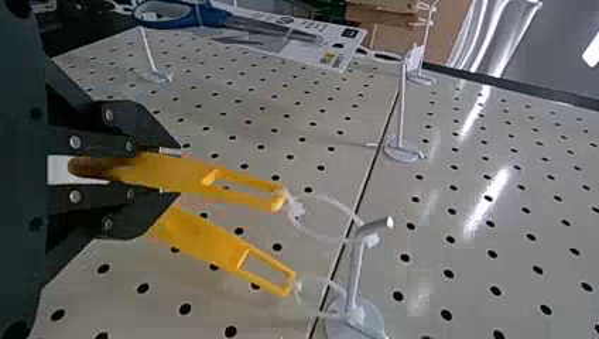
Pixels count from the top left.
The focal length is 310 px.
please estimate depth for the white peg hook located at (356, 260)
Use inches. approx. 4.8 in
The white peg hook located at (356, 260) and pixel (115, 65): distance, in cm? approx. 38.7 cm
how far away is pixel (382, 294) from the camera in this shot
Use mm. approx. 187 mm
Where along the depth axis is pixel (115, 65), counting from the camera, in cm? approx. 36.9 cm
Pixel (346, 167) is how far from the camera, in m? approx. 0.271 m
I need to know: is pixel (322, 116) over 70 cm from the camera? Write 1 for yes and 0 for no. 0
